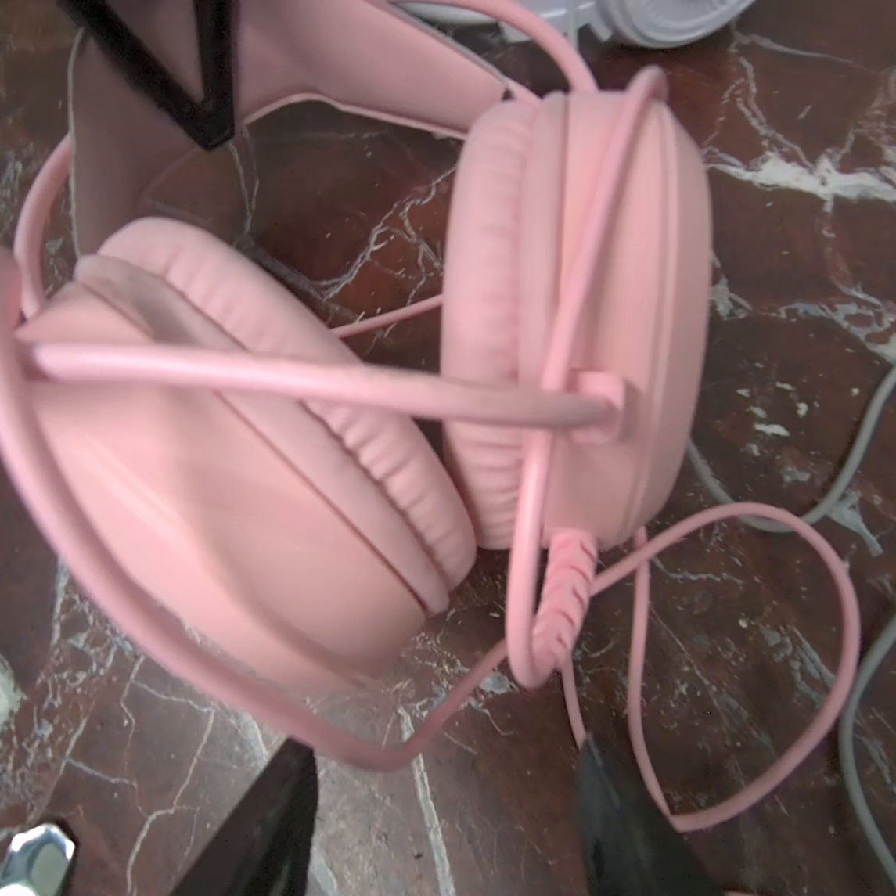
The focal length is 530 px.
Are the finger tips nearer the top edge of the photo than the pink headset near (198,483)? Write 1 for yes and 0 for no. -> 0
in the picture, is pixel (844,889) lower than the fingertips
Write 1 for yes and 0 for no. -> 1
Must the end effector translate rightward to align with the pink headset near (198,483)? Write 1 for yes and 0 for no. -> 0
